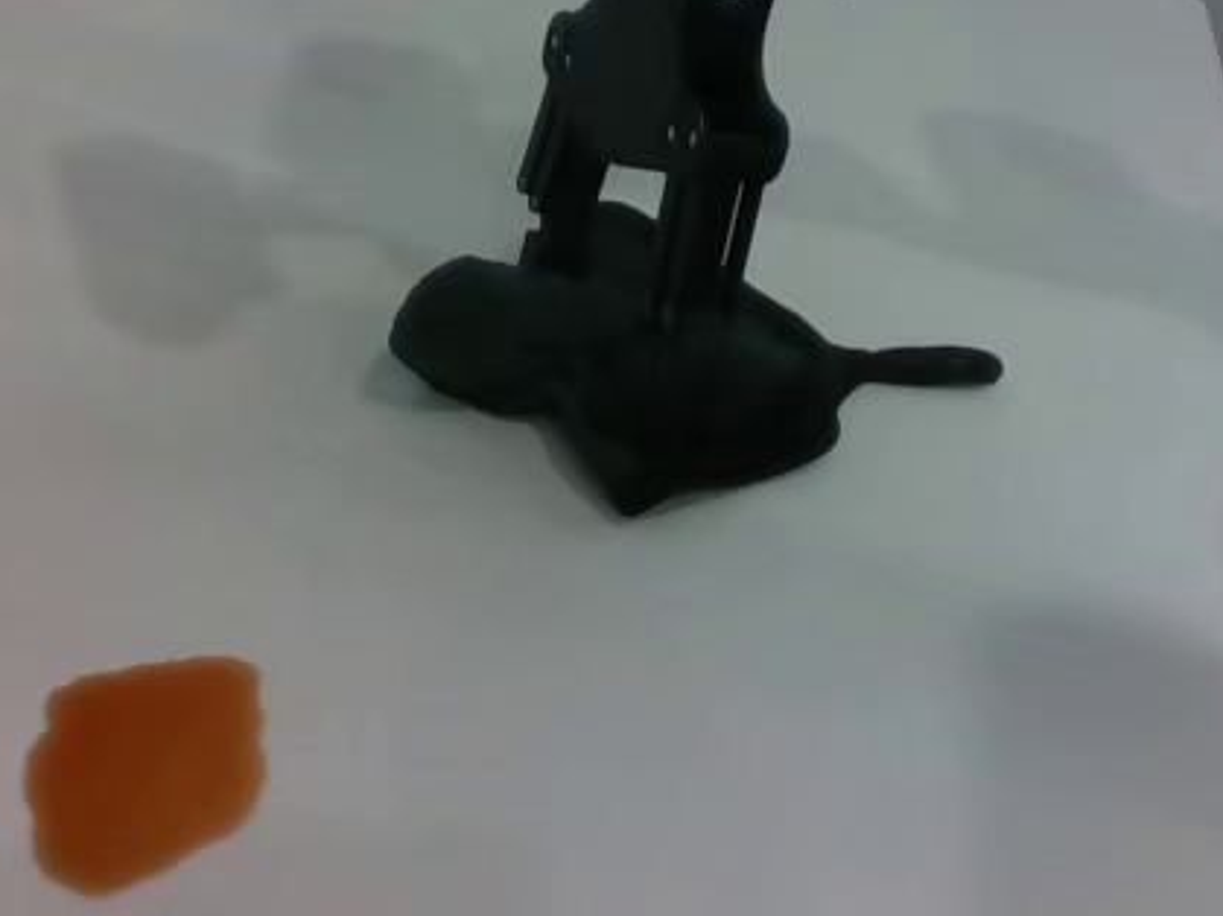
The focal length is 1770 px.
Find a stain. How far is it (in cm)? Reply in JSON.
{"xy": [150, 765], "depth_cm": 34.8}
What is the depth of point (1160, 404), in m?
0.540
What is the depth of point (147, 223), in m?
0.505
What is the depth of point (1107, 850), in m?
0.384
